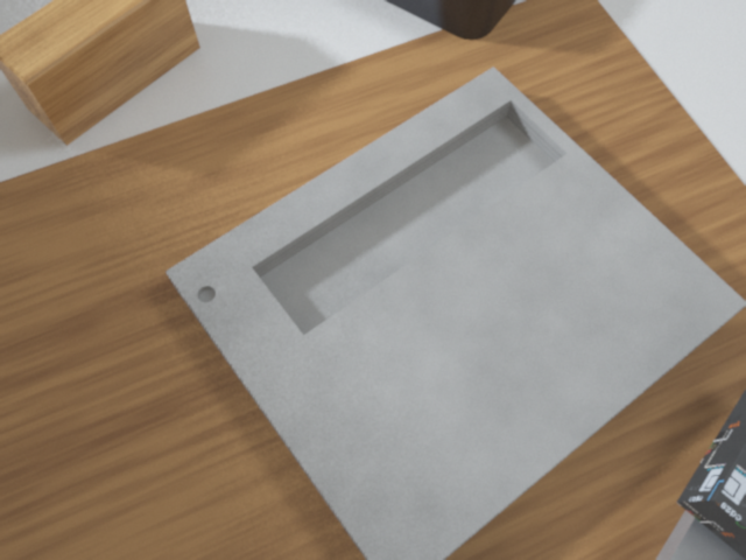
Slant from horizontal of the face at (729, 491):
10°
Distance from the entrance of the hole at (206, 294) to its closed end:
4 mm
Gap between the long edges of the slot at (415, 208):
45 mm
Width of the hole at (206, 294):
9 mm
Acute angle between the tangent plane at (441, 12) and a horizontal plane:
90°
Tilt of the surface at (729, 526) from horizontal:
90°
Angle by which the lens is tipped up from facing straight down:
25°
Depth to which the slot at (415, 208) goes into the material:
15 mm
